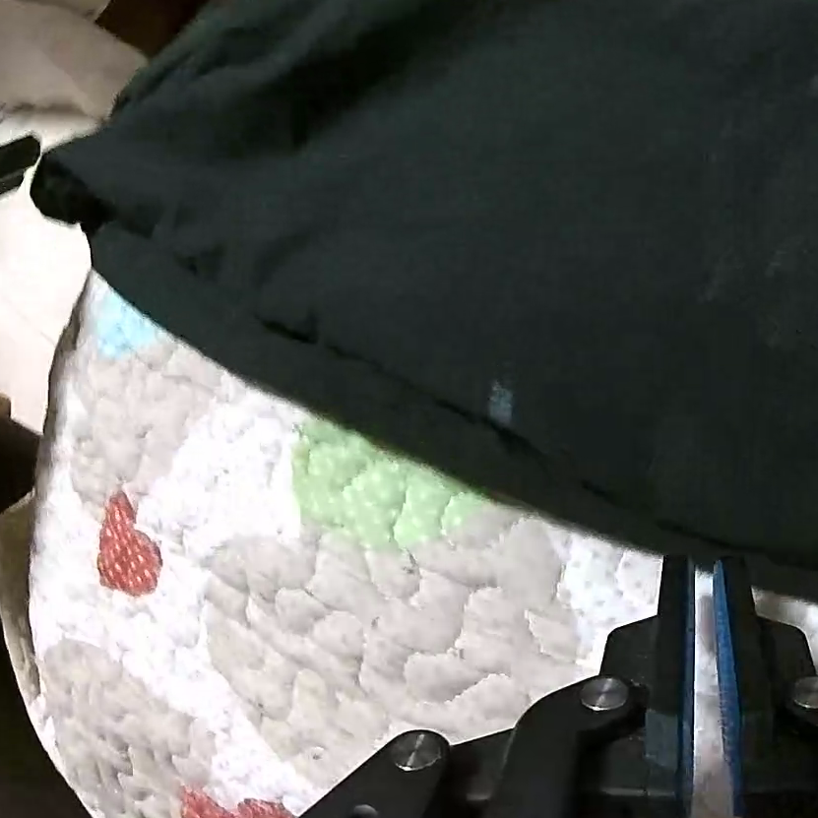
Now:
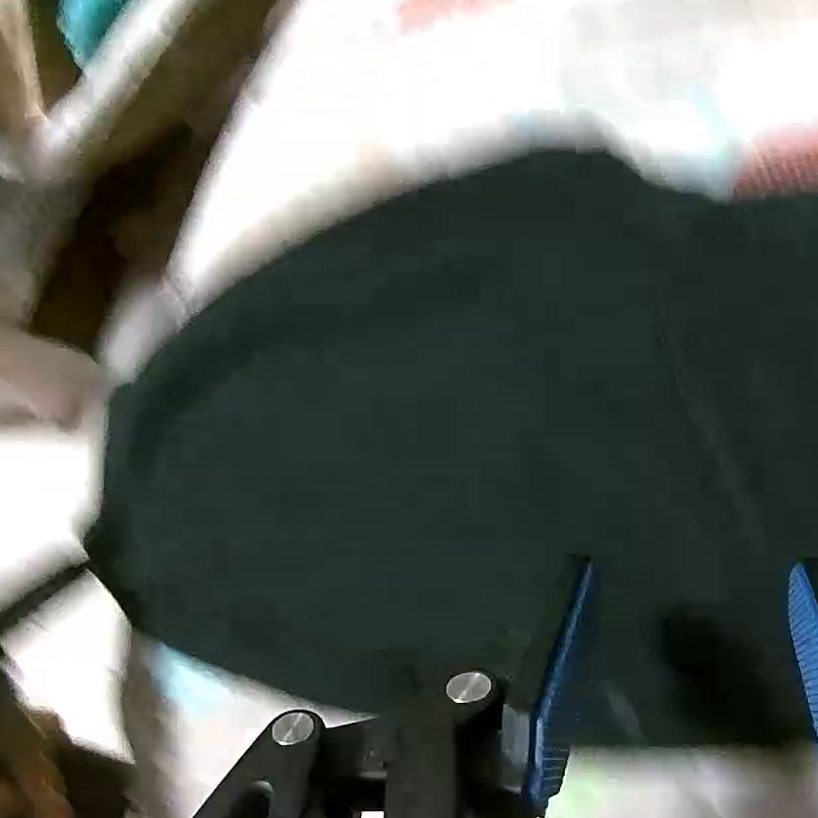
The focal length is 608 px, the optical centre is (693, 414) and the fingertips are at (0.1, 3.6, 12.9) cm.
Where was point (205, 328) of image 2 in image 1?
out of view
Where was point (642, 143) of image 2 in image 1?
out of view
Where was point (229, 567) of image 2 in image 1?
[210, 211]
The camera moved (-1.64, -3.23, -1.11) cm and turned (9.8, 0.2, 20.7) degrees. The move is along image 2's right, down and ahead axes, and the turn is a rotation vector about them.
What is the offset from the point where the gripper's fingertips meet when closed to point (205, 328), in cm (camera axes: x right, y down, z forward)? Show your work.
In image 1: out of view, so can't triangulate
Depth by eye ≈ 19.7 cm
Right of the camera ≈ -21.1 cm
Down from the camera ≈ -3.7 cm
From the fingertips = (right, down, depth) - fingertips = (-21.1, -3.7, 19.7) - (0.1, 3.6, 12.9) = (-21.2, -7.3, 6.8) cm
Is that point where the fingertips would close? no
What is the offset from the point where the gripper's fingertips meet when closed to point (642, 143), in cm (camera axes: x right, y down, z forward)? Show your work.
In image 1: out of view, so can't triangulate
Depth by eye ≈ 23.7 cm
Right of the camera ≈ -2.2 cm
Down from the camera ≈ -11.4 cm
From the fingertips = (right, down, depth) - fingertips = (-2.2, -11.4, 23.7) - (0.1, 3.6, 12.9) = (-2.3, -15.0, 10.8) cm
Is that point where the fingertips would close? no
